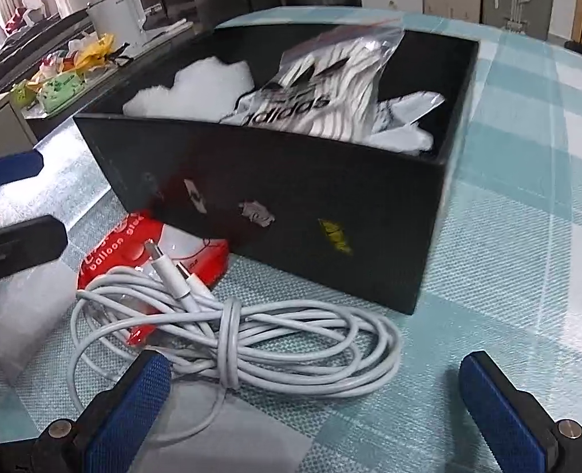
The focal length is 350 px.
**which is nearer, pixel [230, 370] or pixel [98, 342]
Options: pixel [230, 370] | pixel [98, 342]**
pixel [230, 370]

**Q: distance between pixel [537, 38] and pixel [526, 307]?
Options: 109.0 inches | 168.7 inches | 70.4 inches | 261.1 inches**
70.4 inches

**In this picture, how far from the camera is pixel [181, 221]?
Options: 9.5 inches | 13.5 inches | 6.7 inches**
6.7 inches

